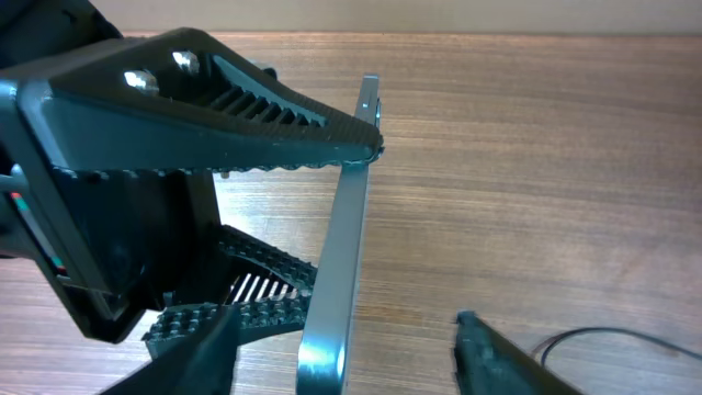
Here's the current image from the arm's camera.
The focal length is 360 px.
How far back from the lens is pixel 532,354 (inches)? Round it. Answer in a sentence.
From the look of it, pixel 532,354 is 14 inches from the camera.

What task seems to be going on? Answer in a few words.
Gripping a flat bar-like object

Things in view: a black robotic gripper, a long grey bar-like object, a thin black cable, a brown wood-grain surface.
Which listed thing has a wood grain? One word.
Surface

Is the spot @ 342,237 farther from the camera than pixel 270,255? Answer yes or no.
No.

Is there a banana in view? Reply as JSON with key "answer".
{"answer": "no"}

